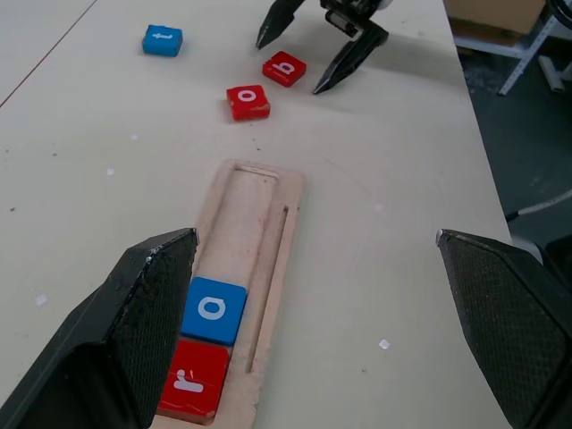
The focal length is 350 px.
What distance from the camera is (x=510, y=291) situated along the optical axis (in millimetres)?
70

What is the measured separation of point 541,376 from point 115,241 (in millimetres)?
193

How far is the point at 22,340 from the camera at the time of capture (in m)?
0.161

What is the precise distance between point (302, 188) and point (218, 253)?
73 millimetres

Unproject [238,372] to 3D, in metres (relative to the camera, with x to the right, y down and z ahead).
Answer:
(-0.023, 0.075, 0.167)

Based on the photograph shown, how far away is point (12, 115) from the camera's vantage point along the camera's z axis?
23.8 cm

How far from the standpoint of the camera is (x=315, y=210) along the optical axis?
9.07 inches

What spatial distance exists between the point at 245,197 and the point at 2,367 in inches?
5.77

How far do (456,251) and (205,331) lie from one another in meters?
0.126

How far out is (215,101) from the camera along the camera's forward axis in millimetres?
275

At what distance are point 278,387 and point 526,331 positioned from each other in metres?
0.129

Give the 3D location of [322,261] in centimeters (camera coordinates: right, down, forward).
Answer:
(2.1, 2.7, 20.9)

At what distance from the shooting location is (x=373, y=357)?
0.182 meters

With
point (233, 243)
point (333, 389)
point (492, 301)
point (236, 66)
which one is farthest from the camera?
point (236, 66)

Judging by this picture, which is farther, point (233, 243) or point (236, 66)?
point (236, 66)

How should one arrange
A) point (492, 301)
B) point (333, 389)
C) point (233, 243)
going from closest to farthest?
point (492, 301) → point (333, 389) → point (233, 243)

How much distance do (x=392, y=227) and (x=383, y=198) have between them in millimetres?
24

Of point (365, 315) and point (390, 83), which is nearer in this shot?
point (365, 315)

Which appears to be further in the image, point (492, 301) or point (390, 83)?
point (390, 83)

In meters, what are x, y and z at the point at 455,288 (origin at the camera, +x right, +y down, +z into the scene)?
(0.045, 0.019, 0.092)

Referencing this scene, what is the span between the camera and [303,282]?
20.0 cm

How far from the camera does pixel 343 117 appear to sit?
0.287 metres

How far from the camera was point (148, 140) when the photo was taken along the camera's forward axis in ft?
0.788
